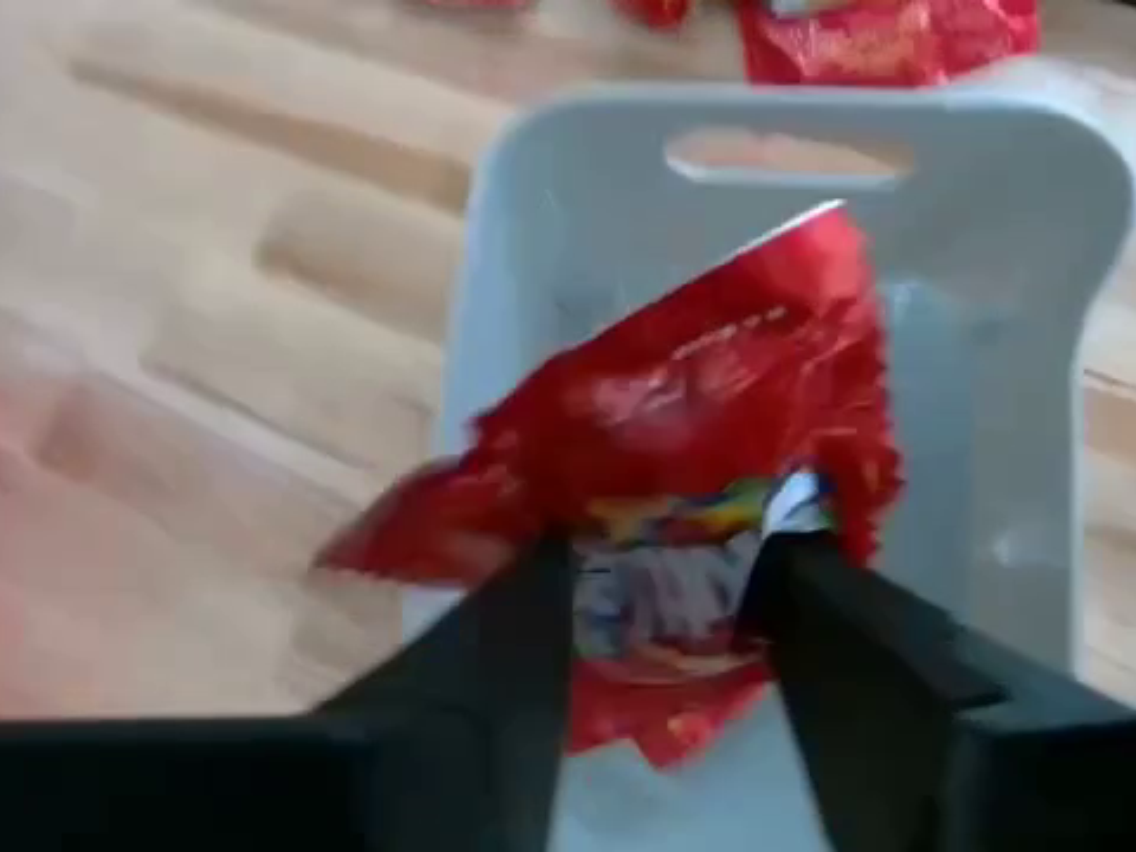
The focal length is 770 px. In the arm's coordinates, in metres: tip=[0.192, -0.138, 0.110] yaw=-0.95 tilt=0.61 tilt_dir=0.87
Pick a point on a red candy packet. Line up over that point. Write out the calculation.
Red candy packet: pixel (652, 474)
Going straight down, the gripper lands at: (680, 556)
Error right in the image ≈ -0.001 m
Error up in the image ≈ 0.008 m
Image right, in the arm's axes = (cos(yaw), sin(yaw)) = (cos(-0.95), sin(-0.95)) = (0.582, -0.813)
Image up, in the arm's axes = (-sin(yaw), cos(yaw)) = (0.813, 0.582)
Move = error right * image right + error up * image up = -0.001 * (0.582, -0.813) + 0.008 * (0.813, 0.582) = (0.006, 0.005) m
New position = tip + move = (0.192, -0.138) + (0.006, 0.005) = (0.198, -0.133) m
Length of the move = sqrt(0.006^2 + 0.005^2) = 0.008 m
Lined up before moving (within 0.02 m)? 0.008 < 0.02, so yes
